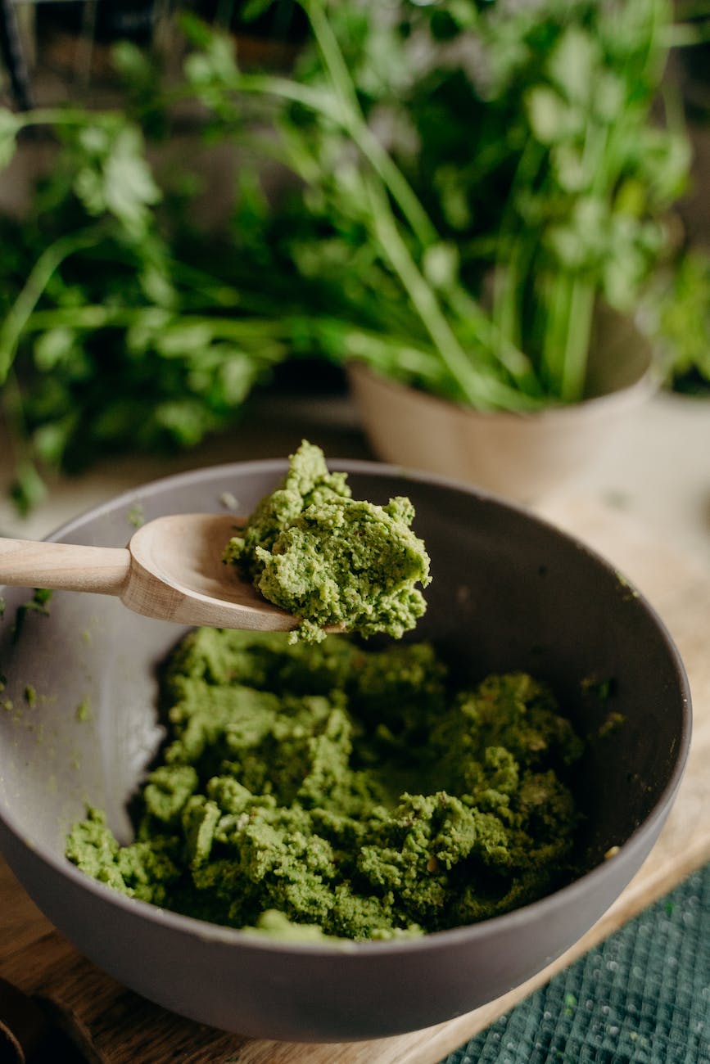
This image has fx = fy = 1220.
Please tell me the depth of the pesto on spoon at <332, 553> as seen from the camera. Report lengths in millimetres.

310mm from the camera.

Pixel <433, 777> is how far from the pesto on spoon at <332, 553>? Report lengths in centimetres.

Roughly 7.6cm.

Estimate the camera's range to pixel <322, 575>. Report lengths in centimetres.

Estimated at 31.0cm.

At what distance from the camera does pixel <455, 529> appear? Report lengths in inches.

It's about 14.5in away.

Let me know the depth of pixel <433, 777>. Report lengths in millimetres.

The camera is 341mm from pixel <433, 777>.

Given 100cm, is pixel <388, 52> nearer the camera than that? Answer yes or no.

Yes

